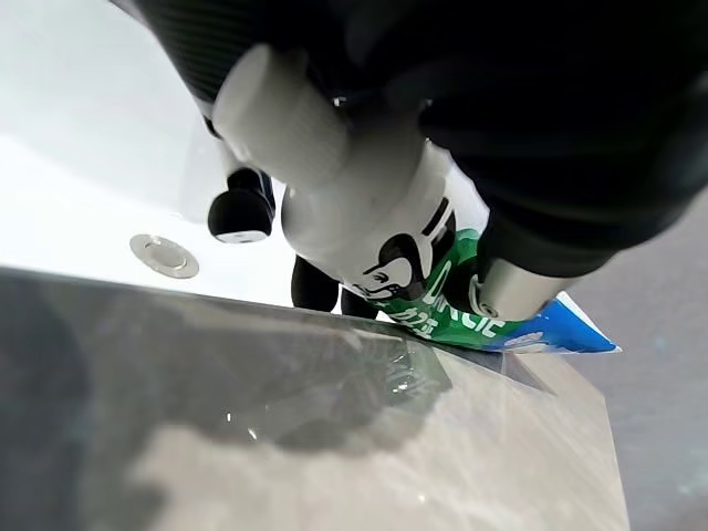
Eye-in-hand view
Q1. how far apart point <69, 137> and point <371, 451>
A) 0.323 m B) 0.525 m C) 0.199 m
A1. A

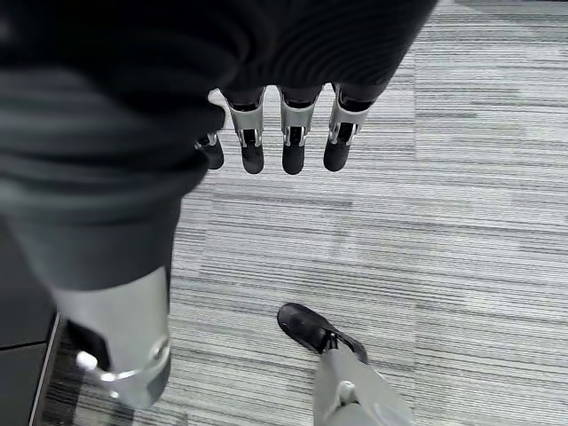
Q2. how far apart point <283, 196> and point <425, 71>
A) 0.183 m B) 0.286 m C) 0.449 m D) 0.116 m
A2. C

